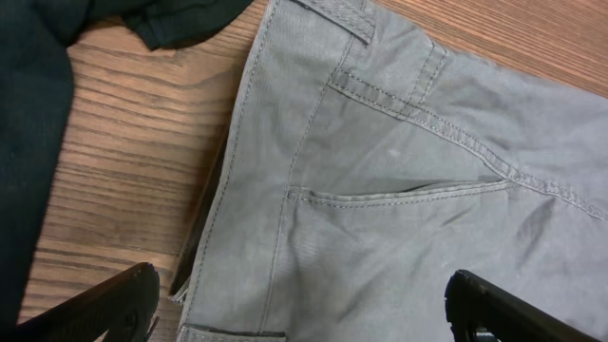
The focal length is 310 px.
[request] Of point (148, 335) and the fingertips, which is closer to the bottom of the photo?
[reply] point (148, 335)
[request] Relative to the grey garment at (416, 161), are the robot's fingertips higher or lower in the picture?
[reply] lower
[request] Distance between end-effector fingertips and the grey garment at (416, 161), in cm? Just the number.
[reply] 15.9
